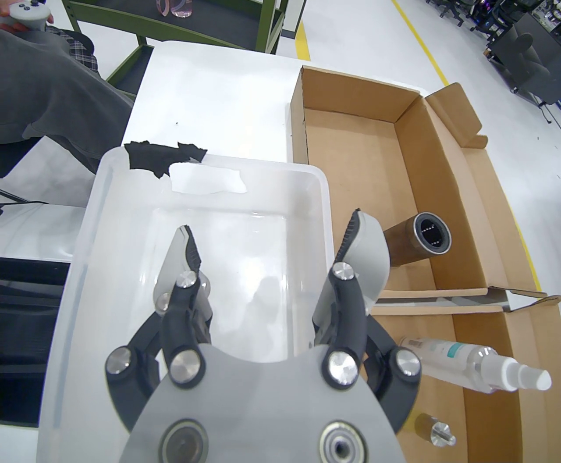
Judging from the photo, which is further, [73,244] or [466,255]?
[73,244]

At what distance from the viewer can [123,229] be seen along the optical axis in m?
0.224

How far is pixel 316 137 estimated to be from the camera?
1.125 ft

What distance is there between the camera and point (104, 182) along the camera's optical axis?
0.165 metres

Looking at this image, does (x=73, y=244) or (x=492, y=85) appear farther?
(x=492, y=85)

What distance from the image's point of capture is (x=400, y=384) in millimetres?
63

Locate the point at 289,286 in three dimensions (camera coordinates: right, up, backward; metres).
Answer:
(0.018, -0.077, -0.258)

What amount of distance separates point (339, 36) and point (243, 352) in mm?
2252

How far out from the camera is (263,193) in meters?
0.238

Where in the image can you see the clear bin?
[328,206]

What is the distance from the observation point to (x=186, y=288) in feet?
0.281

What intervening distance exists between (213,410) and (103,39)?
5.990 feet

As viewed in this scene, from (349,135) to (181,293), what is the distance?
36.8 cm

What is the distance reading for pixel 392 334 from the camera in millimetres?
255

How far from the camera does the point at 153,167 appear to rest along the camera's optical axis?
191 mm

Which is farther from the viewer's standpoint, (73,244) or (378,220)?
(73,244)

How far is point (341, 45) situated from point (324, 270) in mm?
2073

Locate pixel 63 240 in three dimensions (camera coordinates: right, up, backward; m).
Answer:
(-0.455, -0.035, -0.430)
